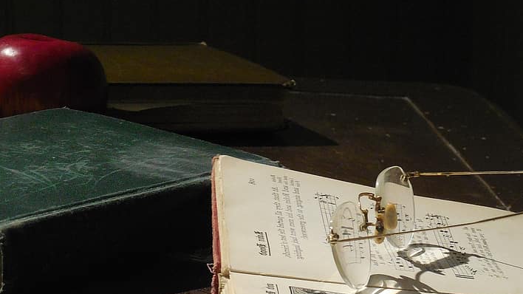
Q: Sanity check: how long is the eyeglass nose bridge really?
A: 2.4 centimeters or so.
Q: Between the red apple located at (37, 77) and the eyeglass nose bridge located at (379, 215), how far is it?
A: That's roughly 26.4 centimeters.
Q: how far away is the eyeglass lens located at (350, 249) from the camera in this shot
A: Depth: 55.6 centimeters.
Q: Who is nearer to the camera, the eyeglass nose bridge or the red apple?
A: The eyeglass nose bridge is closest.
